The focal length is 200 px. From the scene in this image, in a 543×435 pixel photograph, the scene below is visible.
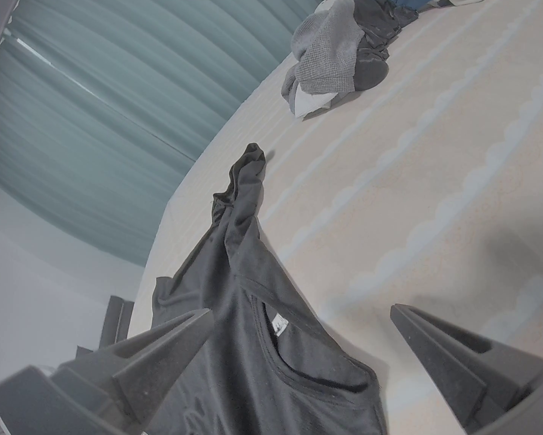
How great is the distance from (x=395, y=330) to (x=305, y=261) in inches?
3.82

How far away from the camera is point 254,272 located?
206 mm

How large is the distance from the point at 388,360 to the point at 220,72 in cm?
157.1

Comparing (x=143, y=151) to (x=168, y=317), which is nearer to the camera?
(x=168, y=317)

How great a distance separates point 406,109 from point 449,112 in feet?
0.16

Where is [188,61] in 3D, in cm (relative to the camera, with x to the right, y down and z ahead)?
(-59.3, -103.2, 105.8)

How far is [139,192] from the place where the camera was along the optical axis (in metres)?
1.62

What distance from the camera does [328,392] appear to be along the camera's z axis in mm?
100

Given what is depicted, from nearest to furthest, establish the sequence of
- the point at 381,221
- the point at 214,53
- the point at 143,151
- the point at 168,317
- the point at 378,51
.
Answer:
the point at 381,221 → the point at 378,51 → the point at 168,317 → the point at 214,53 → the point at 143,151

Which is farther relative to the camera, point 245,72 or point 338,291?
point 245,72

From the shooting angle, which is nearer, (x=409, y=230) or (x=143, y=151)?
(x=409, y=230)

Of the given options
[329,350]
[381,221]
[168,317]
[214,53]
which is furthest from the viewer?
[214,53]

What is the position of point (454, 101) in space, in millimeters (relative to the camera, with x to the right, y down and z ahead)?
(165, -108, 114)

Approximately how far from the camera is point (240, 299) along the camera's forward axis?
21.5 centimetres

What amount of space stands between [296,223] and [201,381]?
0.764ft

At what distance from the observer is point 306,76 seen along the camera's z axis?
0.23 m

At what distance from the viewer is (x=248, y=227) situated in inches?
10.73

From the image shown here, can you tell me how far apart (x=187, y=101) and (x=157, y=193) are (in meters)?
0.86

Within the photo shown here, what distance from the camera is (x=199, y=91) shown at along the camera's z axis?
120.3 cm

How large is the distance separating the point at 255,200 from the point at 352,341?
0.22 m

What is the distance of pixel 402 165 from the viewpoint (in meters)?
0.14

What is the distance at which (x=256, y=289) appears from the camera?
18.5 centimetres

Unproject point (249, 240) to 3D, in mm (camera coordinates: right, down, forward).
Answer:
(-28, 28, 243)
